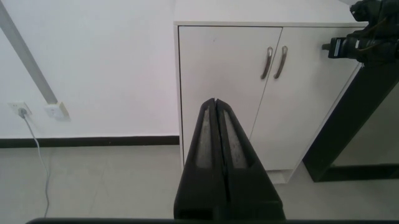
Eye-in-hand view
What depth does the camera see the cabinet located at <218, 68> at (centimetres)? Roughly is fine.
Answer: 52 cm
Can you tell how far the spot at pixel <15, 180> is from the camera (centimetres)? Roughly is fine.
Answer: 95 cm
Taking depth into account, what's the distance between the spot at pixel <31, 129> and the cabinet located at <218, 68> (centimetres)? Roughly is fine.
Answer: 101 cm
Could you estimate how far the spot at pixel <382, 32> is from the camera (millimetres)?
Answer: 386 mm
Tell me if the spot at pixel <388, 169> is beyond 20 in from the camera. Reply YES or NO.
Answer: YES
